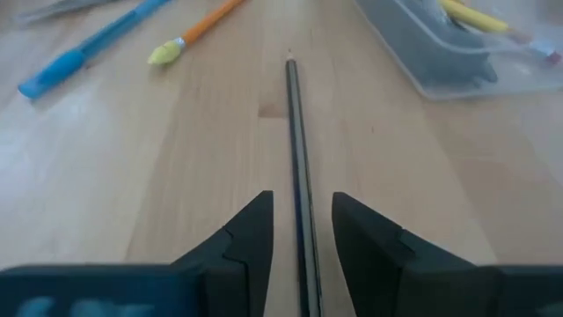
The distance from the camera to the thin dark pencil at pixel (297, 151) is 5.5 inches.
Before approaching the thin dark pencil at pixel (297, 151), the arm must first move 0.1 inches left and 0.4 inches up.
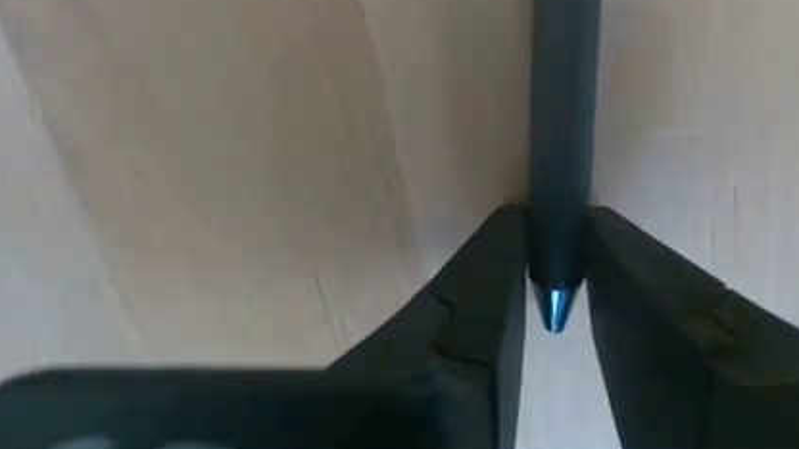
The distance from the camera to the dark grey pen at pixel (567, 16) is 3.3 inches.
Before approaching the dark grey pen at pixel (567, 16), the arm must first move 0.0 inches right and 1.6 inches up.
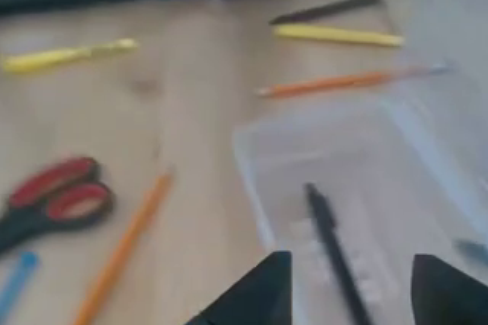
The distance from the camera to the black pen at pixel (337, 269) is 12.5 inches.
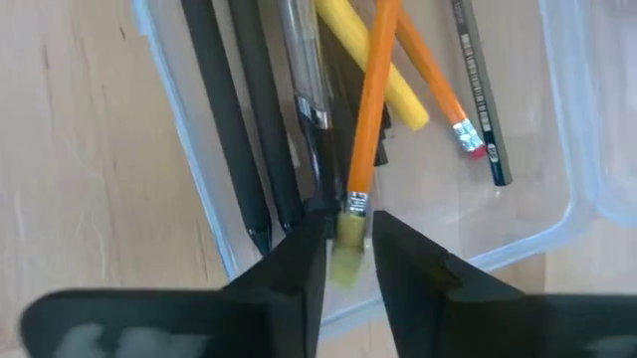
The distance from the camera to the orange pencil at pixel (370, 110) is 4.2 inches.
